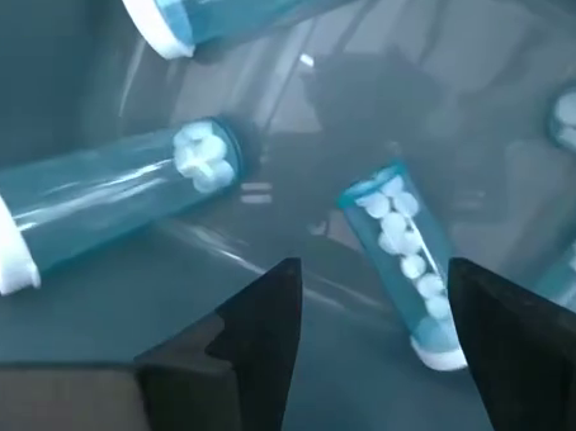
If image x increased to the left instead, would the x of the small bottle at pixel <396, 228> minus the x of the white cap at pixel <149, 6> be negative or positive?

Negative

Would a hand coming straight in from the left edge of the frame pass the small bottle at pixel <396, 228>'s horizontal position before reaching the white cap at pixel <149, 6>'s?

No

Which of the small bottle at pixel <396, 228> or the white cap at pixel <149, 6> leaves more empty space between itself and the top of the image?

The small bottle

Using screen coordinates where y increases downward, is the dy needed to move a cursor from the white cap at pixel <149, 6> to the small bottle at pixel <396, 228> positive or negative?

Positive

